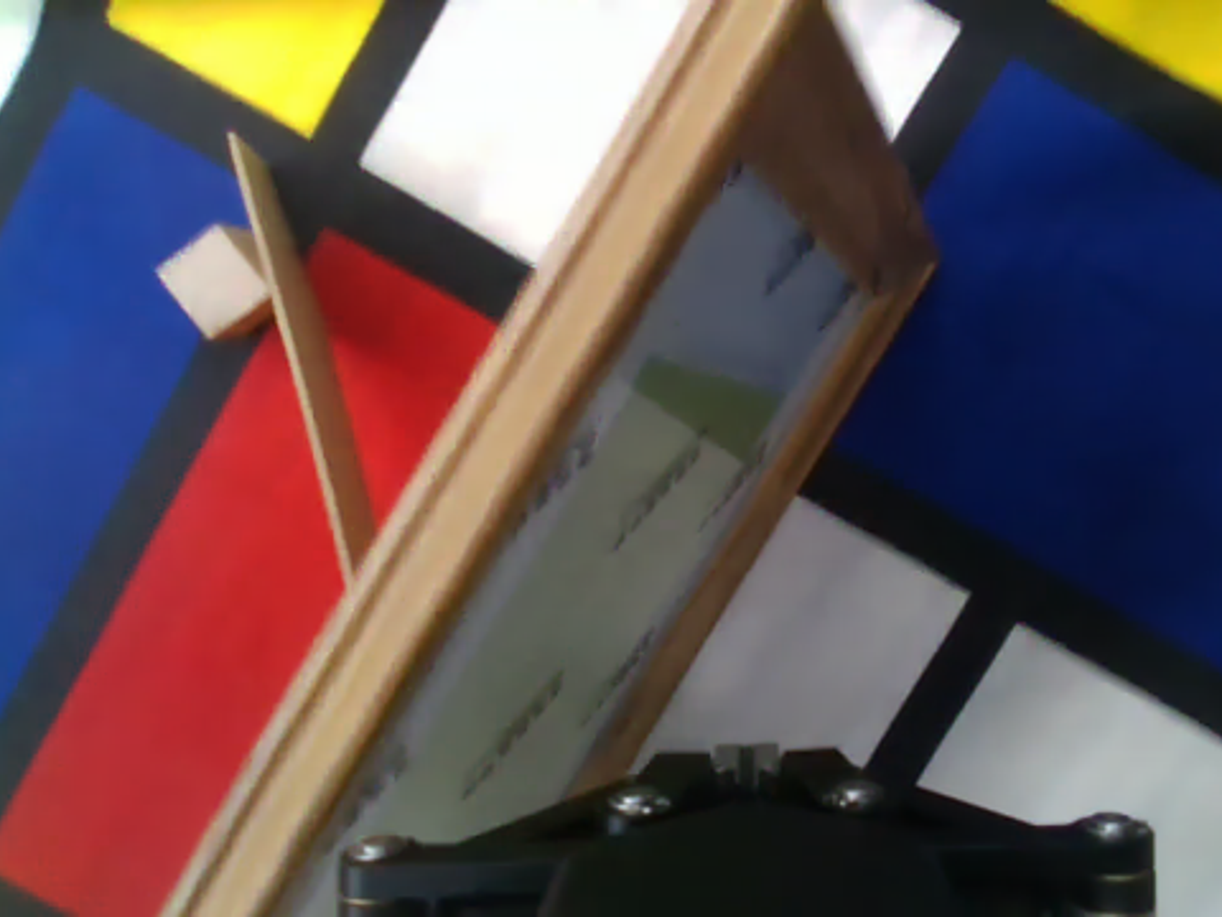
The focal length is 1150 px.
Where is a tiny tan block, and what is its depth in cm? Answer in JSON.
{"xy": [210, 276], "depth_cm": 39.0}
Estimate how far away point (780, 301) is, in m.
0.282
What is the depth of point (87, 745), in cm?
42.6
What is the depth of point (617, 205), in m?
0.173
